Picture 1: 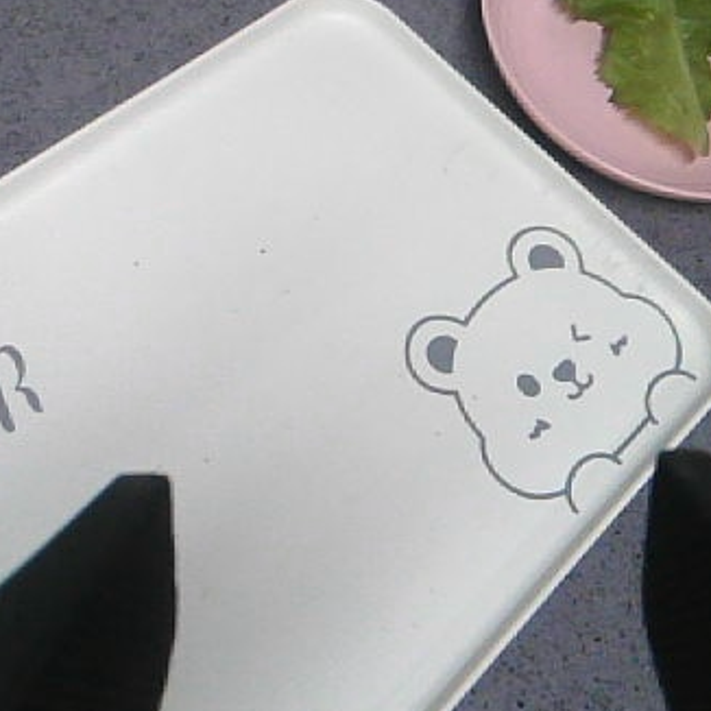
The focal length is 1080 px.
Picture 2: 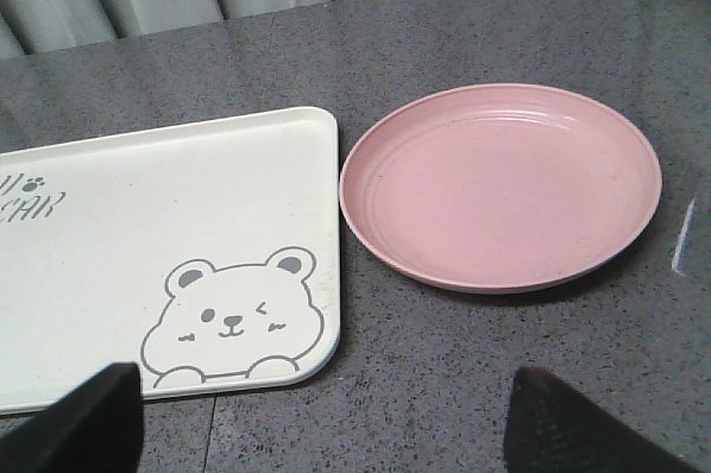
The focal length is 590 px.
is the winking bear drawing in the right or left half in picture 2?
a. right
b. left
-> b
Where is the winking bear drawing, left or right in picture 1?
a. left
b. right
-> b
